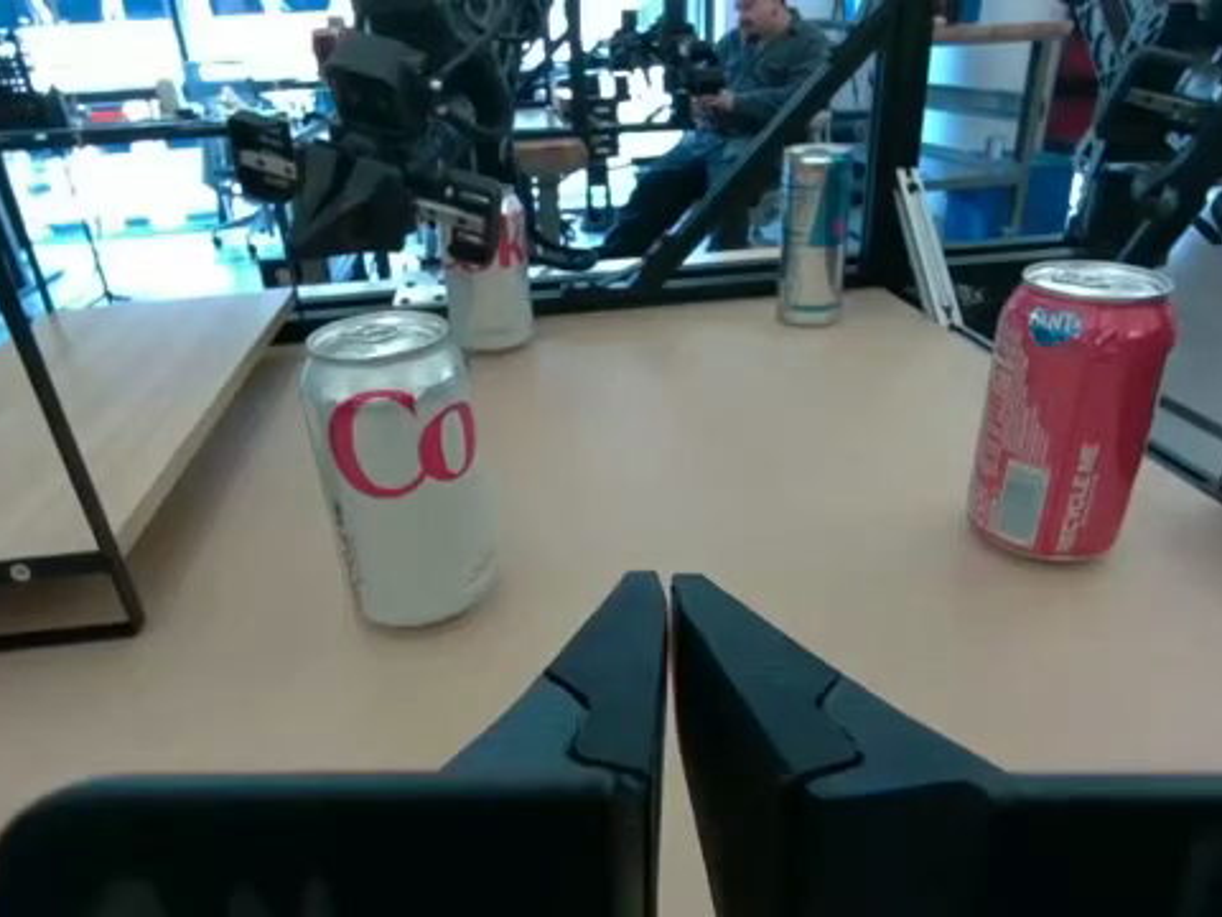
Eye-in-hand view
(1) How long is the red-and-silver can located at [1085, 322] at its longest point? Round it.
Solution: It comes to about 13 centimeters.
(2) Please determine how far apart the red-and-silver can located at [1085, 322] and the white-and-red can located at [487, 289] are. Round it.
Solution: 43 centimeters or so.
